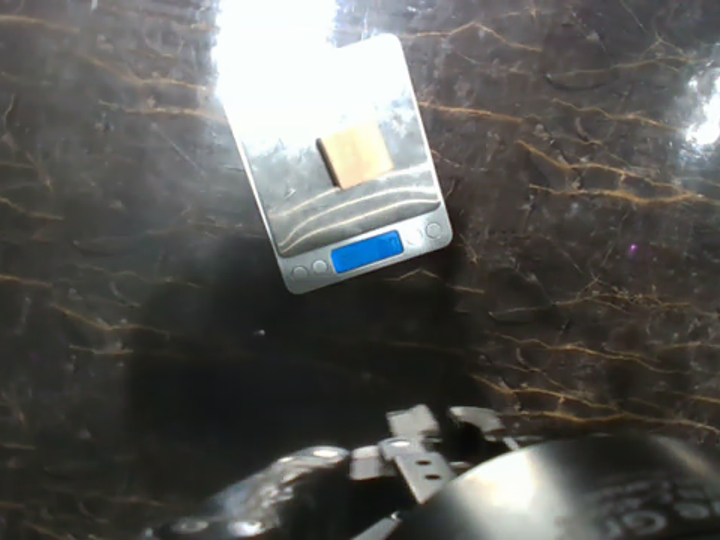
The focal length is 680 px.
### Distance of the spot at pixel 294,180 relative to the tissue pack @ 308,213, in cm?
The camera can't see the tissue pack from here.

### From this vantage point, how far off is the spot at pixel 197,300, in cm?
40.8cm

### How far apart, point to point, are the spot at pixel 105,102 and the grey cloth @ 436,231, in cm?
No grey cloth in view, so I can't say.

### Find the scale and give the pixel.
317,227

